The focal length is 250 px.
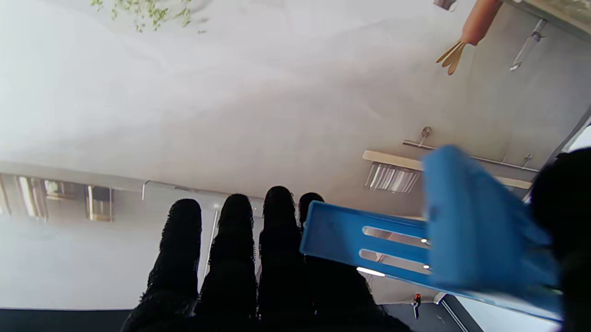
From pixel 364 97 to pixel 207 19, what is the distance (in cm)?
40.1

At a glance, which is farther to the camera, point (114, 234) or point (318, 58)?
point (114, 234)

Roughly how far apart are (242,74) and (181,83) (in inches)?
5.41

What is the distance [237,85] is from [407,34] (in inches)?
16.15

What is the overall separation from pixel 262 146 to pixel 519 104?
29.91 inches

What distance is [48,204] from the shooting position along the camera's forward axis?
0.630 metres

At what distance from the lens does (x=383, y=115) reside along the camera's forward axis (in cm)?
67.2

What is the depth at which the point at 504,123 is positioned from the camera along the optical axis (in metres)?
0.750

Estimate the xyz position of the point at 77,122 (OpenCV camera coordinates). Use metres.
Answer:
(-0.467, -0.095, 0.558)

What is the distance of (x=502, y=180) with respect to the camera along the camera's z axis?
2.793 feet

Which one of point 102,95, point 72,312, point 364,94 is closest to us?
point 102,95

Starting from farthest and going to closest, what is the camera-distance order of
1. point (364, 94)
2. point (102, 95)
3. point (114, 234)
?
point (114, 234) → point (364, 94) → point (102, 95)

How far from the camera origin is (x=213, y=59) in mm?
546

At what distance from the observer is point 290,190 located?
0.733 meters

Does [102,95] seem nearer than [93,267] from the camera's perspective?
Yes

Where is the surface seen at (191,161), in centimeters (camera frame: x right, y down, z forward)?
(-24.3, -1.0, 64.6)

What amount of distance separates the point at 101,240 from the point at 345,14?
2.822ft

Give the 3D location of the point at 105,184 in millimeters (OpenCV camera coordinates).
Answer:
(-459, 49, 636)

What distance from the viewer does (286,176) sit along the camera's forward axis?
0.709 m

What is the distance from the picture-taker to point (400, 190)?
31.53 inches

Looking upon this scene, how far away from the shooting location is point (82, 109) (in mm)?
547

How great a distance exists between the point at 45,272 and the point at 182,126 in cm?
62.7

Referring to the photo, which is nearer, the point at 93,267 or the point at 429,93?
the point at 429,93
